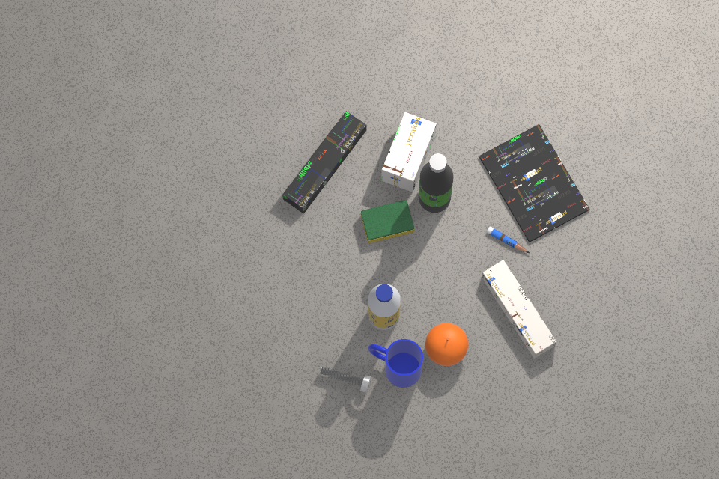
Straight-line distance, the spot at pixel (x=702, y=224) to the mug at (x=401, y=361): 0.61 m.
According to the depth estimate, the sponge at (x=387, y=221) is 4.09 m from the camera.
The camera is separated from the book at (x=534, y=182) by 4.13 m.
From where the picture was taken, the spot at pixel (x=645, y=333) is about 4.06 m away.
